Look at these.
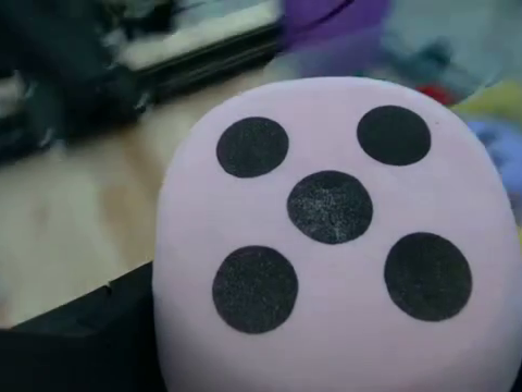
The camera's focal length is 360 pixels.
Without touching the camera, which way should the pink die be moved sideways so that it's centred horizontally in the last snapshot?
left
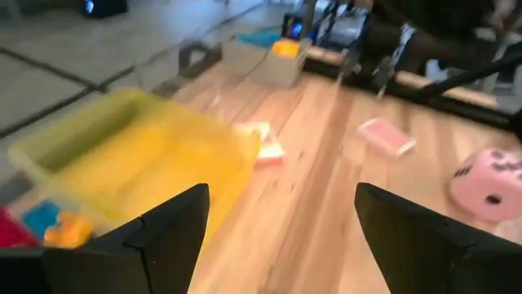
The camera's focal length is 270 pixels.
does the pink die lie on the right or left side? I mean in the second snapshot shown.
right
